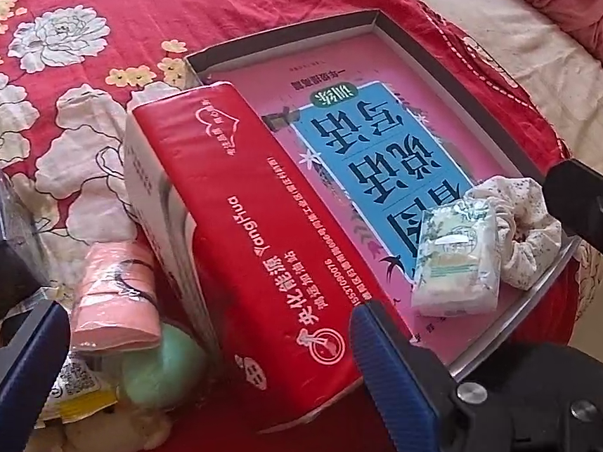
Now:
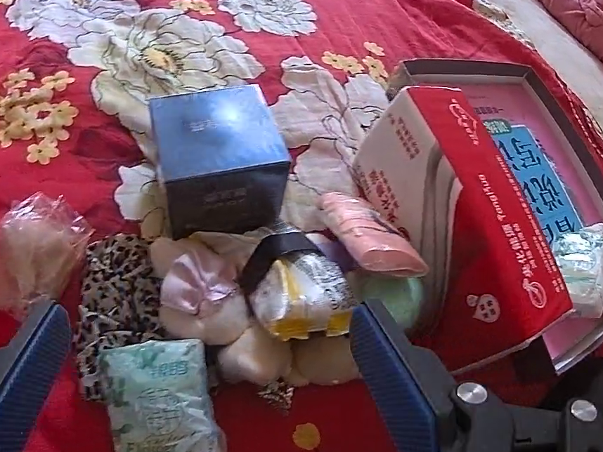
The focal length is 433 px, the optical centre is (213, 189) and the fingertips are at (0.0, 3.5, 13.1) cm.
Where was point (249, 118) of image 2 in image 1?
out of view
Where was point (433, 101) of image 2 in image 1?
[173, 113]
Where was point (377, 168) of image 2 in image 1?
[138, 205]
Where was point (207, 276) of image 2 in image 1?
out of view
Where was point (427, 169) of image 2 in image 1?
[162, 205]
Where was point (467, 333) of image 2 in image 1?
[248, 400]
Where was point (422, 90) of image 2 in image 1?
[163, 101]
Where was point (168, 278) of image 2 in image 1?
out of view
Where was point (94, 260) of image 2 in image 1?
out of view
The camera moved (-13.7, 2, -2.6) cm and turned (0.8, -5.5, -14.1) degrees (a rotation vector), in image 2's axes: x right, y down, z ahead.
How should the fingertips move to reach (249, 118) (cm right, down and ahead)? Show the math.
In image 1: out of view, so can't triangulate
Depth by eye ≈ 26.4 cm
Right of the camera = (x − centre x) × depth / focal length = (249 − 213) × 26.4 / 433 = 2.2 cm
Down from the camera = (y − centre y) × depth / focal length = (118 − 189) × 26.4 / 433 = -4.3 cm
Offset = (right, down, depth) − fingertips = (2.2, -4.3, 26.4) − (0.0, 3.5, 13.1) = (2.2, -7.8, 13.3) cm
Between the fingers? no
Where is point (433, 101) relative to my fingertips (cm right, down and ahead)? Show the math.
In image 1: (173, 113)
Lens distortion: too large to triangulate
Depth by eye ≈ 25.5 cm
Right of the camera ≈ 14.5 cm
Down from the camera ≈ -5.9 cm
Offset = (right, down, depth) − fingertips = (14.5, -5.9, 25.5) − (0.0, 3.5, 13.1) = (14.5, -9.4, 12.4) cm
Between the fingers? no
